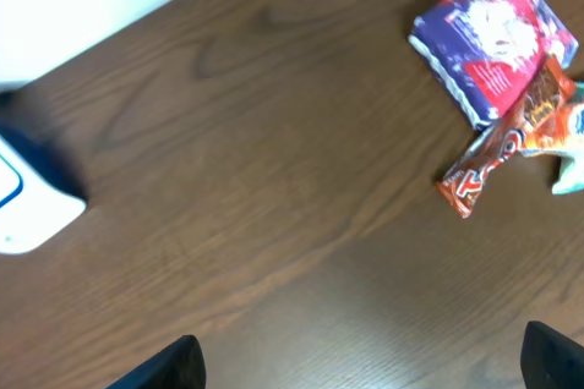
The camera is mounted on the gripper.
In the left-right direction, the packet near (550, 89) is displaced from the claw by 19.3 centimeters to the right.
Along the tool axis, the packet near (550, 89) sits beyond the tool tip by 33.8 centimeters.
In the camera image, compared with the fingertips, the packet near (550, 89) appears higher.
